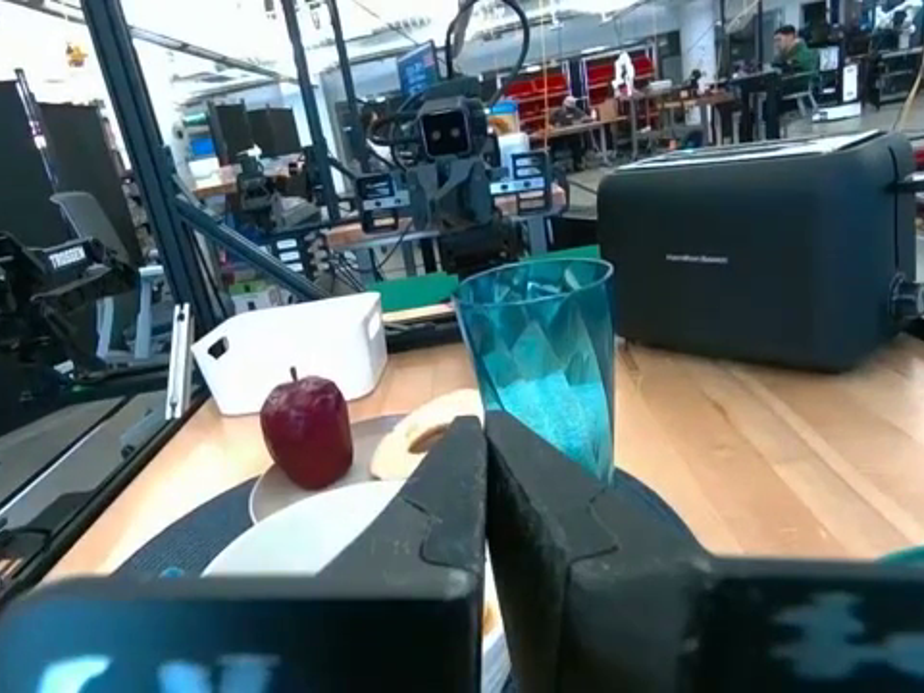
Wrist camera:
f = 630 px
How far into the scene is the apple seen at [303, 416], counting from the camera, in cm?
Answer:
The camera is 46.7 cm from the apple seen at [303, 416].
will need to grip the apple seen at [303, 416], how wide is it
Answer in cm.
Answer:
8.4 cm, roughly.
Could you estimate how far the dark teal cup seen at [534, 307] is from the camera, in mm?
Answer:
Somewhere near 311 mm.
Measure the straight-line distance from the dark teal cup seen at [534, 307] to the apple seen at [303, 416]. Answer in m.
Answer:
It comes to 0.222 m.
